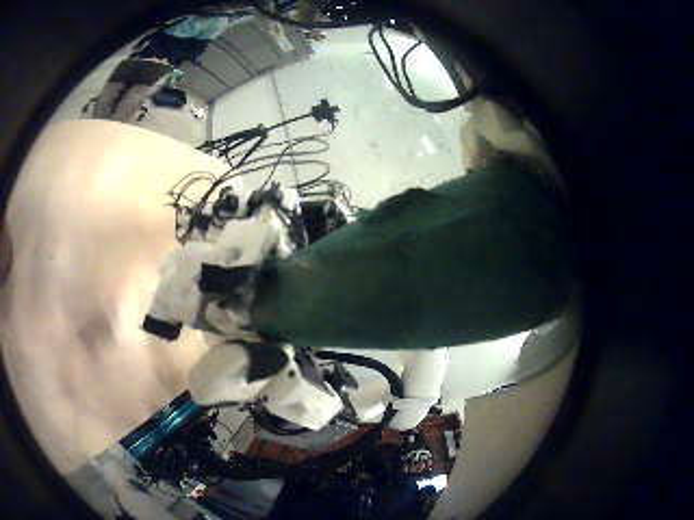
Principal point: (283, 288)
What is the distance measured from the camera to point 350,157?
854mm

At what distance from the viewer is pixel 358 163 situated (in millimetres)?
846

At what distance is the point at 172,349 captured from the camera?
1.140ft

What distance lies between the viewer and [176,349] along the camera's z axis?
1.179 ft

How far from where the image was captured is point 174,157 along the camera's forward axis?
13.66 inches

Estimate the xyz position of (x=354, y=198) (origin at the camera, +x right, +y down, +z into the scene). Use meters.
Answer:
(0.438, -0.583, 0.916)

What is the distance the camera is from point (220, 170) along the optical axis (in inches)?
21.62

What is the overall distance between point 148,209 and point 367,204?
1.101 m

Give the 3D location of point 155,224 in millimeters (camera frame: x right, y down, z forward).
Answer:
(-337, -164, 324)

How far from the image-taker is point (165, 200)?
348mm

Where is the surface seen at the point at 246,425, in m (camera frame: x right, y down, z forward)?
(-0.432, 1.473, 1.366)

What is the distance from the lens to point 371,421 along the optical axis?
3.260 ft

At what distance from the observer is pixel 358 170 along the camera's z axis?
0.858 metres
